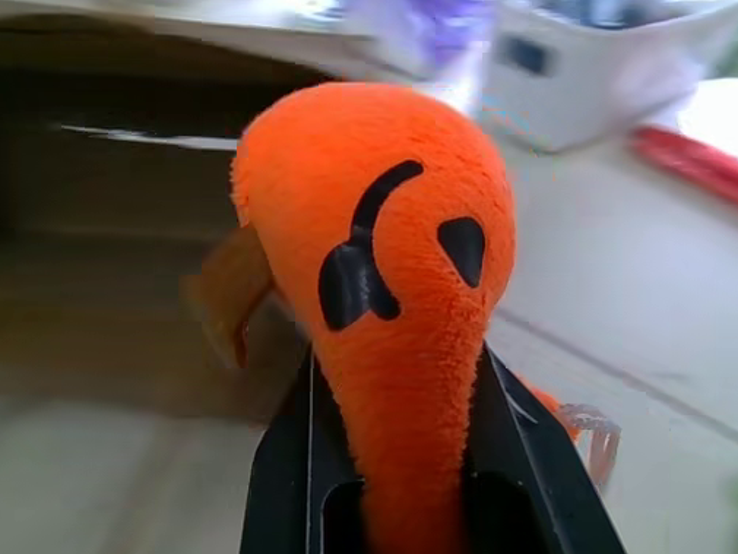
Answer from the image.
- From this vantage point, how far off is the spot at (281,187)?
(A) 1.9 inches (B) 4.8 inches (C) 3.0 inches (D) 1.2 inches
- C
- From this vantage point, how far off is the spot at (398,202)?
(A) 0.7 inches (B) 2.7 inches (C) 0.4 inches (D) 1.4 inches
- B
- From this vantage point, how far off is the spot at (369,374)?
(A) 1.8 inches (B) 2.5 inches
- B
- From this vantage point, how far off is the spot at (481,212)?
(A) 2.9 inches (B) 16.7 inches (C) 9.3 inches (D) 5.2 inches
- A
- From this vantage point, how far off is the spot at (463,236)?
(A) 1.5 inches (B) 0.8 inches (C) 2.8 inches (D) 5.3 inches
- C
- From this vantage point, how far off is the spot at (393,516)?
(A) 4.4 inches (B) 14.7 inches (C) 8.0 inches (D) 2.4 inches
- D
